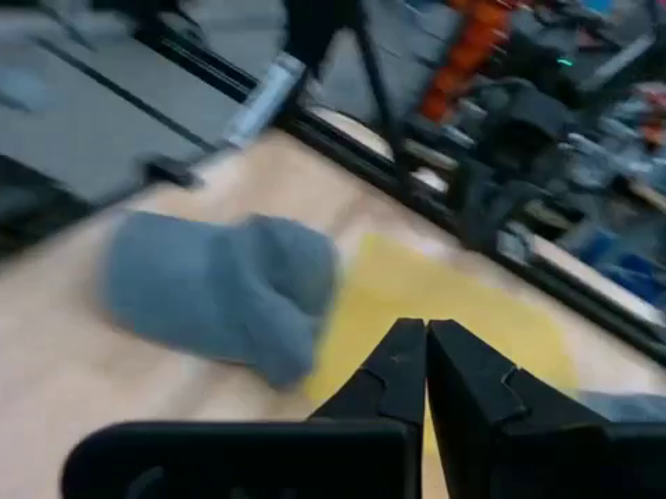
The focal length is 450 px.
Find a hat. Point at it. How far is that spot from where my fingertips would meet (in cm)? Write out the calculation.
Where the fingertips would meet: at (425, 328), depth ~ 10.9 cm
Hat: at (217, 289), depth ~ 34.5 cm
Forward = object depth - fingertip depth = 34.5 - 10.9 = 23.6 cm
Right of the fingertips ~ -13.6 cm
Down from the fingertips ~ 1.0 cm
Distance = sqrt(forward**2 + right**2 + down**2) = sqrt(23.6**2 + (-13.6)**2 + 1.0**2) = 27.3 cm
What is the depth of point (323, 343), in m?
0.41
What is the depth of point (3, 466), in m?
0.25
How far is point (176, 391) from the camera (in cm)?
31.9
